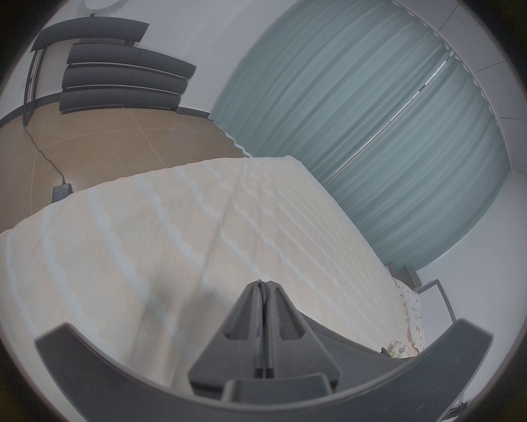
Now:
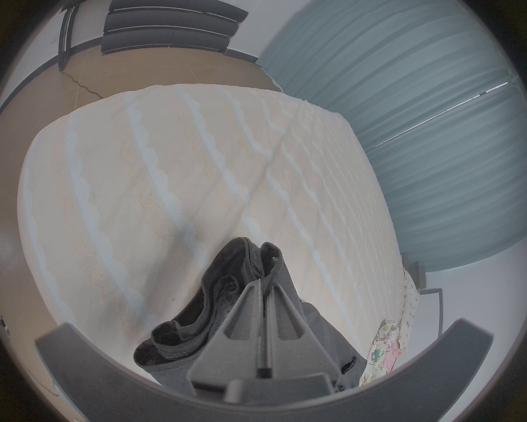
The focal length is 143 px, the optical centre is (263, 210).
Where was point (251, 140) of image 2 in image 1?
[180, 244]
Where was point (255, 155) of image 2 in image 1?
[186, 264]
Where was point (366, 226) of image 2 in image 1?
[341, 272]
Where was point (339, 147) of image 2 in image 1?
[294, 196]
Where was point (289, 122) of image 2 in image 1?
[230, 196]
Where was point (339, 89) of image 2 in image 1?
[287, 130]
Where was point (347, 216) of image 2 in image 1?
[317, 276]
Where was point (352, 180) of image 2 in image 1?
[315, 228]
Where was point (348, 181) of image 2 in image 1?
[310, 233]
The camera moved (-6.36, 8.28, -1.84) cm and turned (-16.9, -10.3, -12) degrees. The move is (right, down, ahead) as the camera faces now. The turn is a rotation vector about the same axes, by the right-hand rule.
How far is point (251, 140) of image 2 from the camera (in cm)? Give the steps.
Match in image 1: (180, 244)
Lens distortion: too large to triangulate
Depth by eye ≈ 21.8 cm
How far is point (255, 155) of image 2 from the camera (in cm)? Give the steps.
Match in image 1: (186, 264)
Lens distortion: too large to triangulate
Depth by eye ≈ 21.4 cm
